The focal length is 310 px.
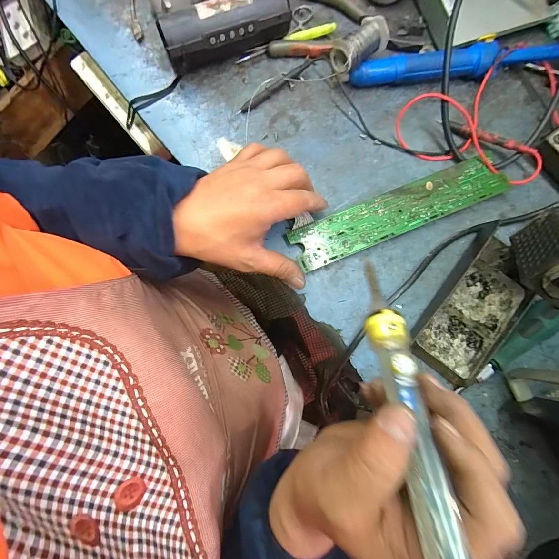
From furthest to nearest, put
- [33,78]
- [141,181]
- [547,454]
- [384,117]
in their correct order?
1. [33,78]
2. [384,117]
3. [547,454]
4. [141,181]

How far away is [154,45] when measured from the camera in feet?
1.28

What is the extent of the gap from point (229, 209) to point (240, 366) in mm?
166

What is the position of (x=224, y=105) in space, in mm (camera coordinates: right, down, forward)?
(-67, -212, 374)

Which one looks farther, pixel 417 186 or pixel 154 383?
pixel 417 186

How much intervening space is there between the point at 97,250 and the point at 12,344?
118 millimetres

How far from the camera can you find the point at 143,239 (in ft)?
0.86

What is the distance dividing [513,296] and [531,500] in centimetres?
19.5

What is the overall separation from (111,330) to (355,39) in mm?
386

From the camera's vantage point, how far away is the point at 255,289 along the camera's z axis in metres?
0.58

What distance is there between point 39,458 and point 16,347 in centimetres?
5.7

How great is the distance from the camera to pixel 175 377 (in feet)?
0.75

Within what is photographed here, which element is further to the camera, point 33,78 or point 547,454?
point 33,78

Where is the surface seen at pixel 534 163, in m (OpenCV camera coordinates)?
(0.297, -0.135, 0.357)

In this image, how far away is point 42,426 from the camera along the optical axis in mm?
151

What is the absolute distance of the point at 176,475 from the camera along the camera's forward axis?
19.5 cm

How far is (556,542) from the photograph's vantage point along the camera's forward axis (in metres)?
0.29

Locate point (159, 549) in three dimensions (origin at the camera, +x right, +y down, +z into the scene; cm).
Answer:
(-6.8, 15.3, 17.4)

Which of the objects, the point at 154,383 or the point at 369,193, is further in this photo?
the point at 369,193

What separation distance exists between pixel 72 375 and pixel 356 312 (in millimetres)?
253

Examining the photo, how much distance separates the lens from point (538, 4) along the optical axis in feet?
1.30

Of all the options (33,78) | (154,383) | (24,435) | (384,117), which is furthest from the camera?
(33,78)

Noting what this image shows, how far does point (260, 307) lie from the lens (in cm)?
58.1
